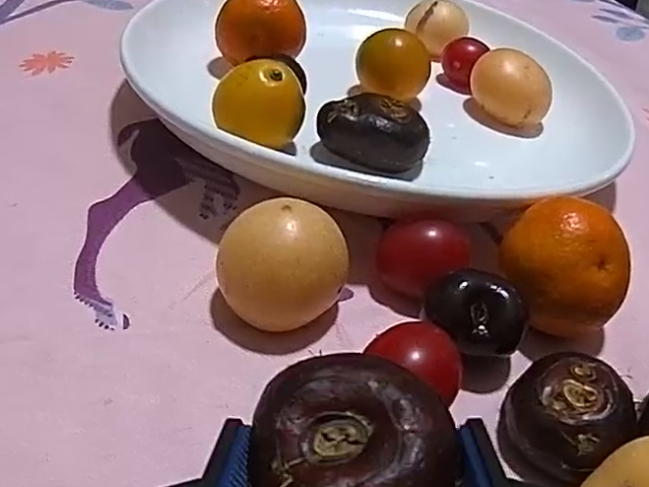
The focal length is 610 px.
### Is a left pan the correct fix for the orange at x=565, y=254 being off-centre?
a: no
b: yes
a

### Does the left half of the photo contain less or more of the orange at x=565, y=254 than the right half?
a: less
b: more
a

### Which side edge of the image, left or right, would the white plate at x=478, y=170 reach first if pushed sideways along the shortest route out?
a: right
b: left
a

